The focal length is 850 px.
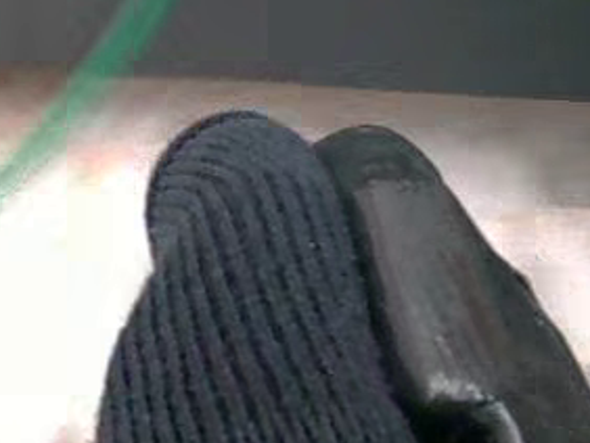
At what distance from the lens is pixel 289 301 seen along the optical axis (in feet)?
0.208

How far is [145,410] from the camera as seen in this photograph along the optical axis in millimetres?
64

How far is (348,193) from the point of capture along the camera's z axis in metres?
0.073

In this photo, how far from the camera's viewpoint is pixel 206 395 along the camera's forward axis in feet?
0.208

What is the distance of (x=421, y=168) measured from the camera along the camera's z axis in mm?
77

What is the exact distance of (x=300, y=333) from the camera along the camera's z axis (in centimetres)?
6.3

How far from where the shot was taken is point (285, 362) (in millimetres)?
63

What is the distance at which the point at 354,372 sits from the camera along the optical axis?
0.210 feet

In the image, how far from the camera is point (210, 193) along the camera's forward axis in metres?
0.071
